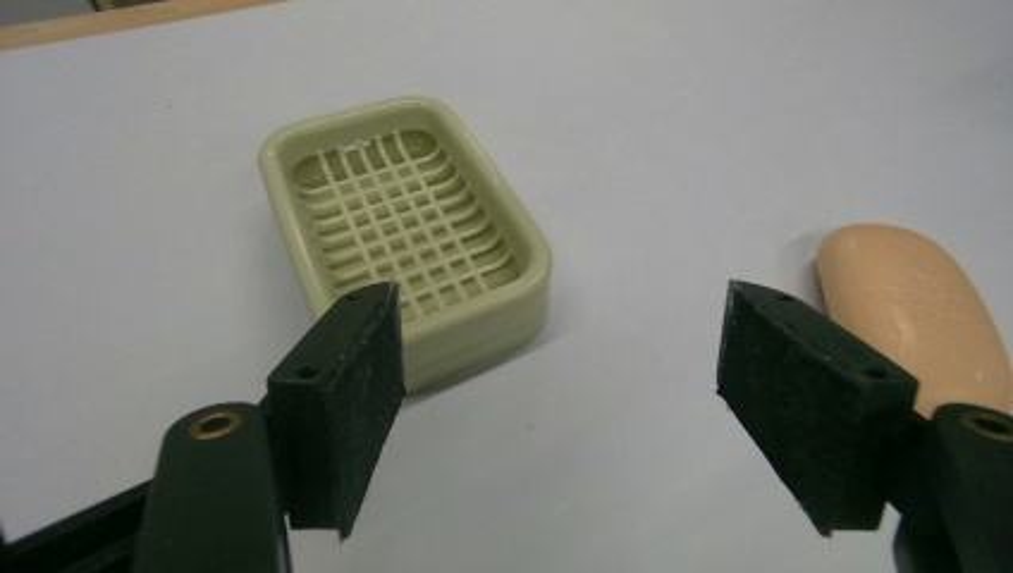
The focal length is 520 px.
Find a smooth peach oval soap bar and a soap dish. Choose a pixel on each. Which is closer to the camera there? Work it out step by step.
Smooth peach oval soap bar: pixel (901, 297), depth: about 18.8 cm
Soap dish: pixel (395, 204), depth: about 21.6 cm
Compare the depths: 18.8 < 21.6
Closer: smooth peach oval soap bar
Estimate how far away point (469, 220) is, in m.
0.213
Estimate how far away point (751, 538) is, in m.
0.160
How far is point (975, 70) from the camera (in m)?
0.337
